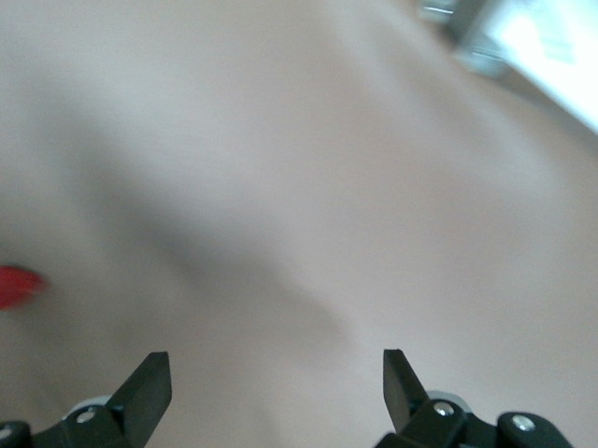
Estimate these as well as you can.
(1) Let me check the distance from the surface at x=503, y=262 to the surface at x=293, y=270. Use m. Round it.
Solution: 0.15
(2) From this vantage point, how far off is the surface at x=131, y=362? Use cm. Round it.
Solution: 24
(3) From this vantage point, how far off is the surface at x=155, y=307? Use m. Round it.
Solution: 0.25
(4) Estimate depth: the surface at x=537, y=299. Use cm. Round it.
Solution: 25
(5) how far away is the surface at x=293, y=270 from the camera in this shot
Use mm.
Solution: 254
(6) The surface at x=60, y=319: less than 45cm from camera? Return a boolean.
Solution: True
